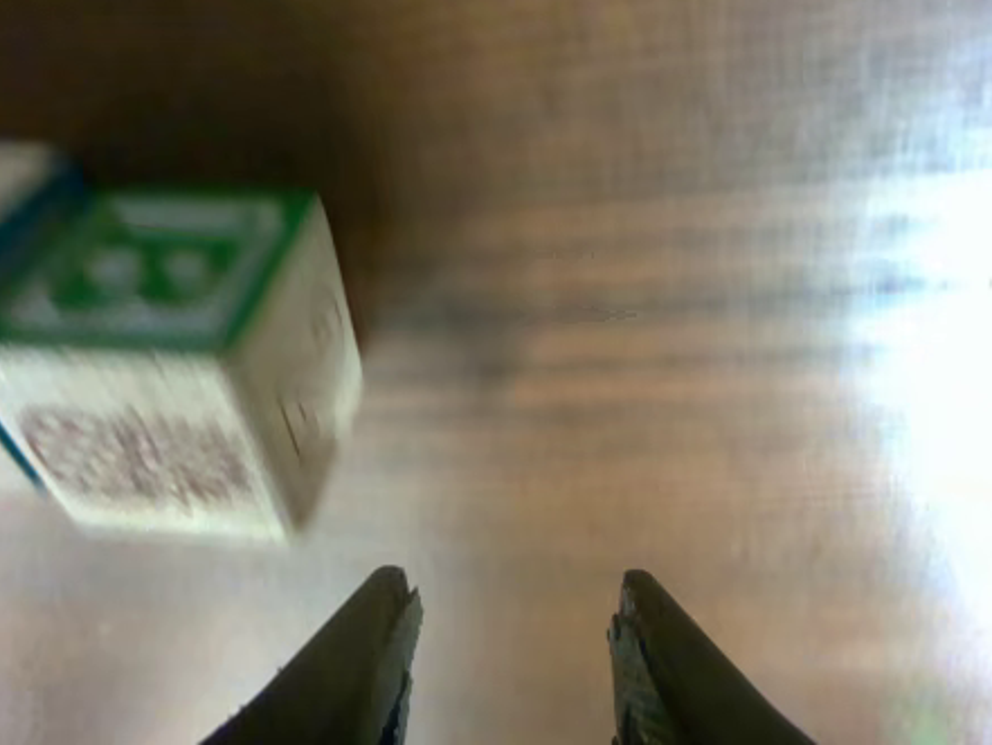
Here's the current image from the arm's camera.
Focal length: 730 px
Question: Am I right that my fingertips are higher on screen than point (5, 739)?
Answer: yes

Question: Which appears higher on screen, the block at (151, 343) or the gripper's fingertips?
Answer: the block at (151, 343)

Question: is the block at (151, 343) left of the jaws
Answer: yes

